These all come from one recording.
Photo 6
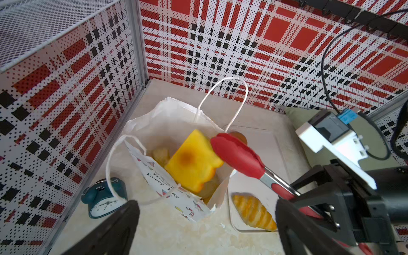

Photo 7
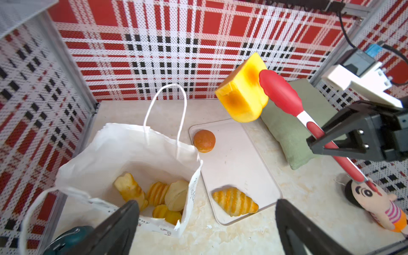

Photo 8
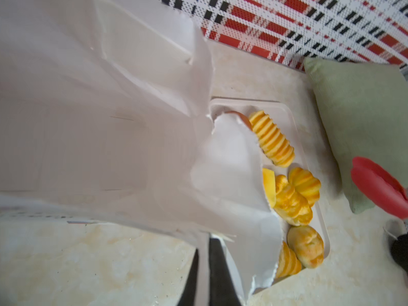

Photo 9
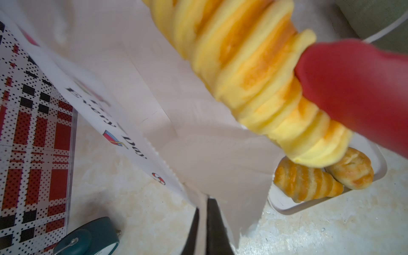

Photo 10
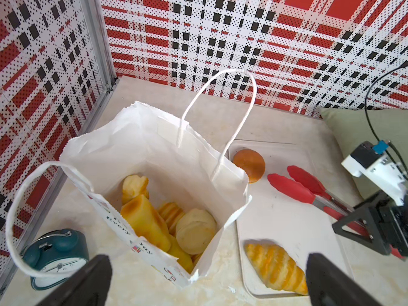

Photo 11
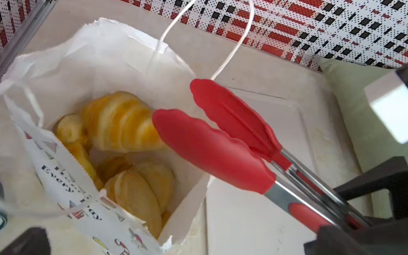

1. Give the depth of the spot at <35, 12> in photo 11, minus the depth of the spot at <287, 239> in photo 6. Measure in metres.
0.541 m
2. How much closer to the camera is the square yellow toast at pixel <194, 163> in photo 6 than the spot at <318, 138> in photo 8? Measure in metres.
0.279 m
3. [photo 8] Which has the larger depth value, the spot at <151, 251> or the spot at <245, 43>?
the spot at <245, 43>
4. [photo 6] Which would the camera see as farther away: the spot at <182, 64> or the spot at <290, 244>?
the spot at <182, 64>
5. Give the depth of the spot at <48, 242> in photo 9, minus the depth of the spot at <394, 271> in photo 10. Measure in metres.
-0.187 m
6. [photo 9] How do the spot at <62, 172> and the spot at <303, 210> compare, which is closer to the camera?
the spot at <303, 210>
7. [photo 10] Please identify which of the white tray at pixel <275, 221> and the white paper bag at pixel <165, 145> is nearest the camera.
the white paper bag
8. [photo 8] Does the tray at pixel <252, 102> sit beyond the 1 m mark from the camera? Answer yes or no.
no
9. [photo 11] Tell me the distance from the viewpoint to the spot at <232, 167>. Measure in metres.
roughly 0.205 m
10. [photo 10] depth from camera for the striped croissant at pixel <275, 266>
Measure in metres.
roughly 0.419 m
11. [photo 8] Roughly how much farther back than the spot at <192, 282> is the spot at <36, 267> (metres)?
roughly 0.168 m
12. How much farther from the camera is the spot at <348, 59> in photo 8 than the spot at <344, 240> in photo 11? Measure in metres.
0.495 m
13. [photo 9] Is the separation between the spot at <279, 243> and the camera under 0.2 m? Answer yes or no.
no
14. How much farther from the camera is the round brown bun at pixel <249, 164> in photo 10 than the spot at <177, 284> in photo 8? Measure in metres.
0.261 m
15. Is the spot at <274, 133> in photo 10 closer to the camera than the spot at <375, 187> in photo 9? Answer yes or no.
no
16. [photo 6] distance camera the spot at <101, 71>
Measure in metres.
roughly 0.446 m
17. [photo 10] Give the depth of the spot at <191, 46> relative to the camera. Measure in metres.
roughly 0.628 m
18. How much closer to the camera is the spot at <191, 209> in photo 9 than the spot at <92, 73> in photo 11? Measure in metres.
0.056 m
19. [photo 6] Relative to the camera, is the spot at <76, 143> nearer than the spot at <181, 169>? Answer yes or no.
no
